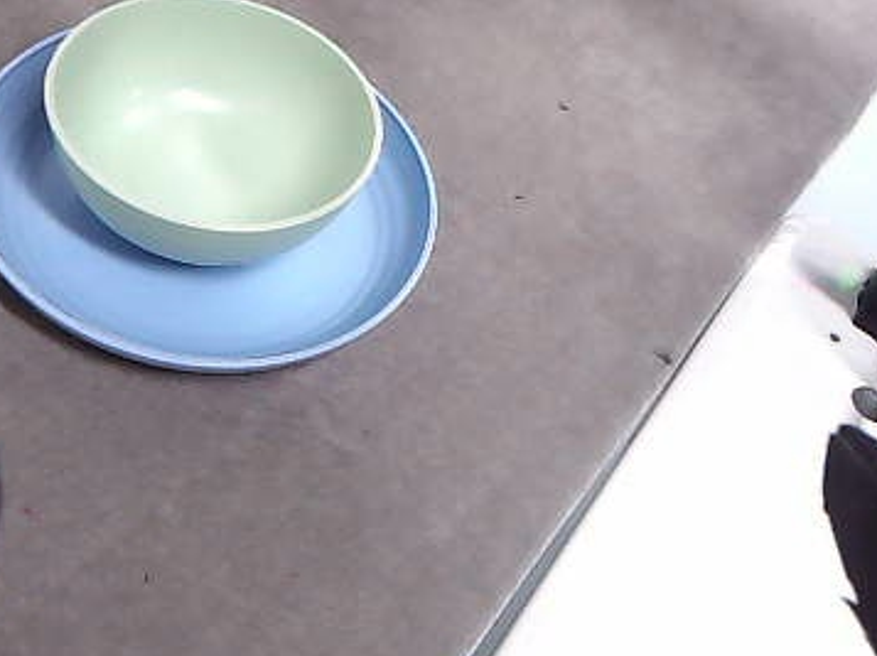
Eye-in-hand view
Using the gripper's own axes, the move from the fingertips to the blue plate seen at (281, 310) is 5.7 cm to the left, 13.6 cm down and 31.1 cm forward.
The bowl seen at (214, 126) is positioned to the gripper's left.
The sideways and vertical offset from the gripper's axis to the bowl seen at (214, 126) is 9.4 cm to the left and 7.8 cm down.
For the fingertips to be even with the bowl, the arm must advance 38.6 cm.
